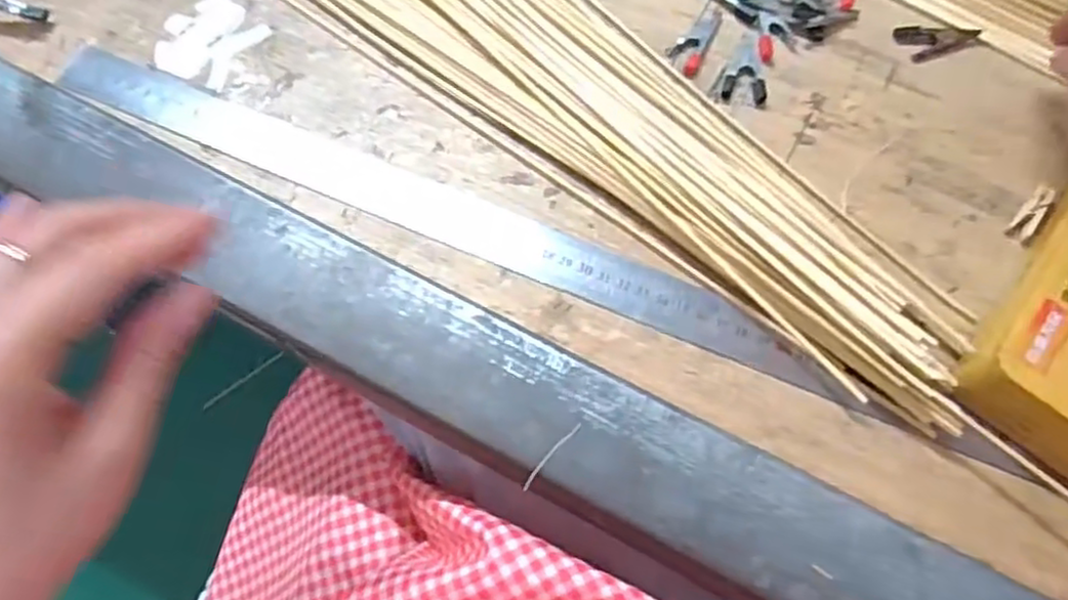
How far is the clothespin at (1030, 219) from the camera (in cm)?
35.9
